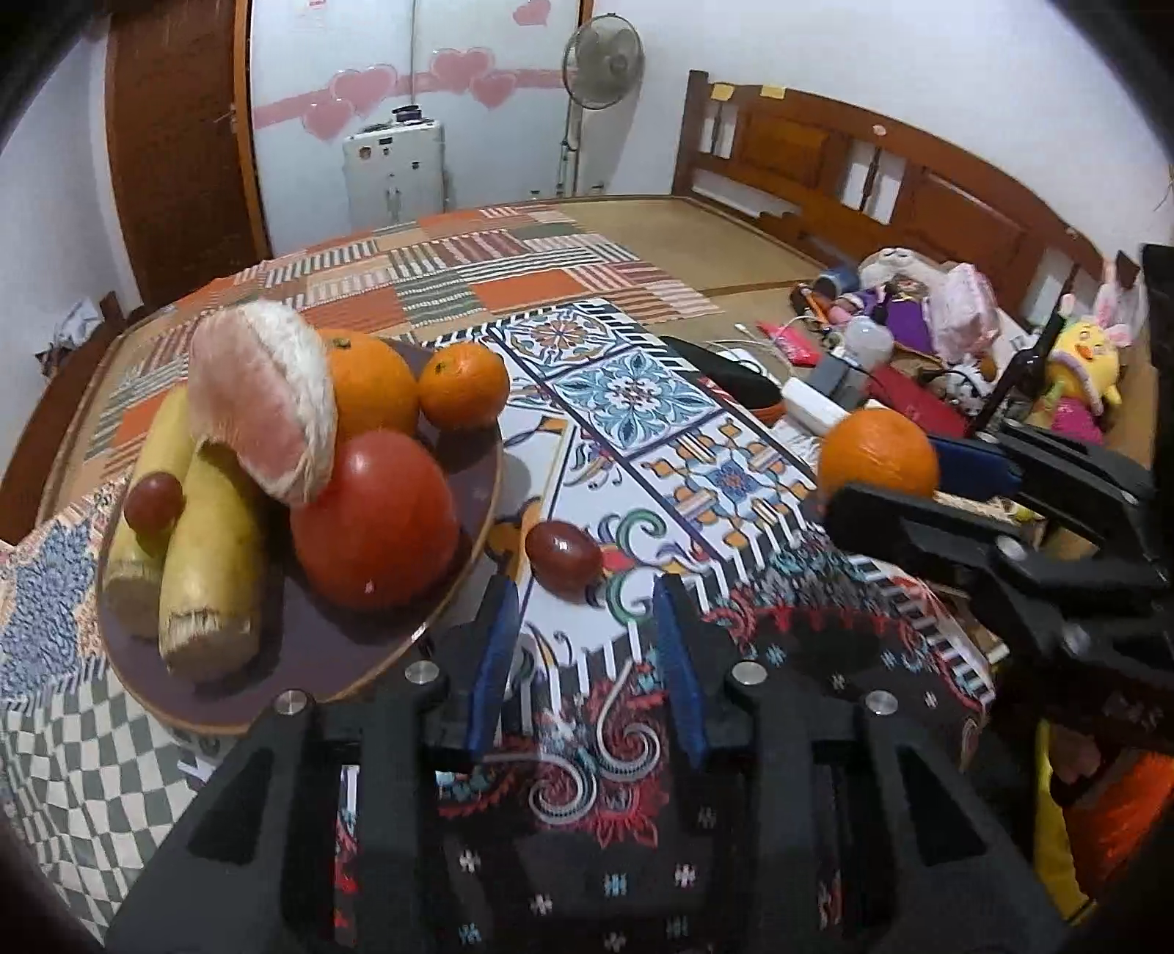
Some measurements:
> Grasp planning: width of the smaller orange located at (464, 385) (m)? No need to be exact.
about 0.03m
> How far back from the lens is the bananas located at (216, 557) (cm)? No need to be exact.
about 10cm
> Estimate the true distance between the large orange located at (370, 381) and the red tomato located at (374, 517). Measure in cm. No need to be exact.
about 5cm
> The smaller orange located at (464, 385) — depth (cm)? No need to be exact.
about 15cm
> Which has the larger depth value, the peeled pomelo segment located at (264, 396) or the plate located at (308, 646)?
the plate
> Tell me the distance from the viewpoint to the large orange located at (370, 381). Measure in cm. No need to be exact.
about 13cm
